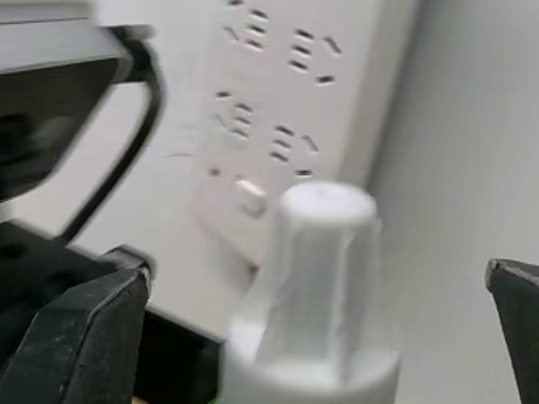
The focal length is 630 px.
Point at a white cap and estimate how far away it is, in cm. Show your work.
Pixel: (311, 362)
Edges: (231, 330), (388, 344)
Apparent span = sqrt((388 - 231)^2 + (344 - 330)^2) = 158 px
Actual span ≈ 2.3 cm
Depth = focal length * actual span / apparent span = 630 * 2.3 / 158 = 9.2 cm
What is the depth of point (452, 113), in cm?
24.4
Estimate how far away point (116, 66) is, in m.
0.118
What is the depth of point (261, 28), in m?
0.247
